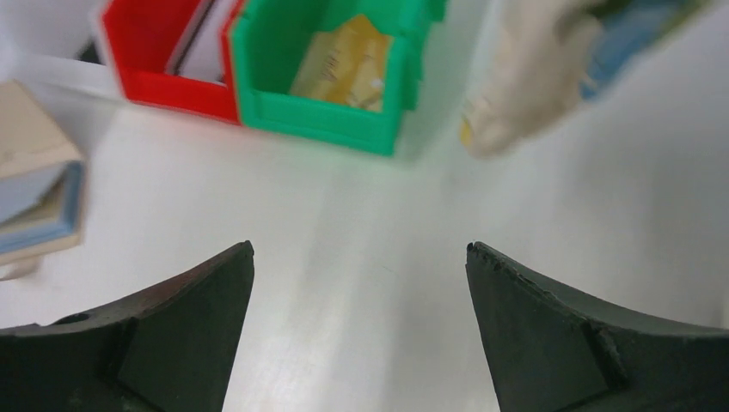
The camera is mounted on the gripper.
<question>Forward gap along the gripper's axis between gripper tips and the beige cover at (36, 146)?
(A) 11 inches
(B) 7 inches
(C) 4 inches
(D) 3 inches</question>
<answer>B</answer>
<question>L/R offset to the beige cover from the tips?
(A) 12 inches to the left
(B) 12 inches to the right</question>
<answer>A</answer>
